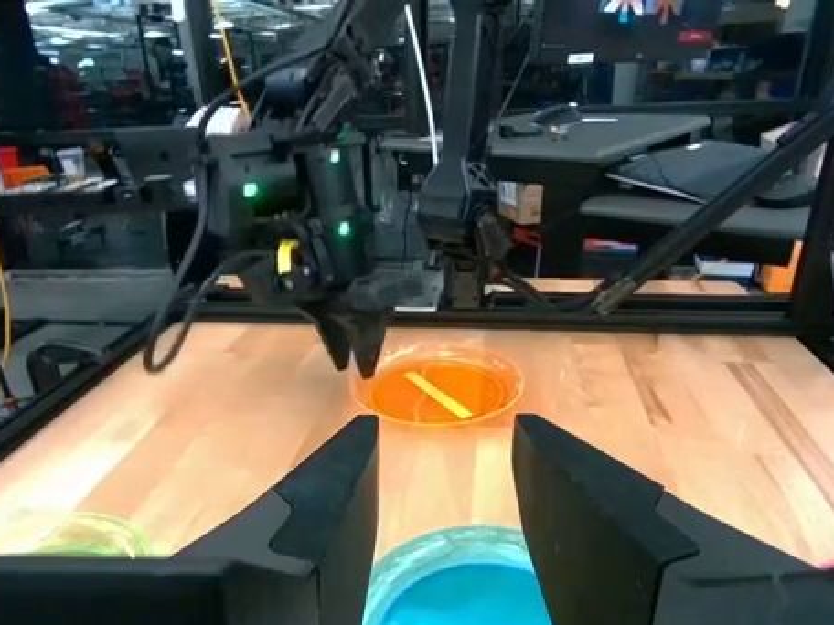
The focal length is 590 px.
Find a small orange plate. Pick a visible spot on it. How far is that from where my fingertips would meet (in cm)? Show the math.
Where the fingertips would meet: pixel (444, 438), depth: about 11.0 cm
Small orange plate: pixel (443, 384), depth: about 56.7 cm
Forward = object depth - fingertip depth = 56.7 - 11.0 = 45.7 cm
Right of the fingertips: about 4.1 cm
Down from the fingertips: about 2.9 cm
Total distance = sqrt(forward^2 + right^2 + down^2) = sqrt(45.7^2 + 4.1^2 + 2.9^2) = 46.0 cm
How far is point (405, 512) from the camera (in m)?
0.411
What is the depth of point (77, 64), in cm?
325.1
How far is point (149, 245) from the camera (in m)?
3.518
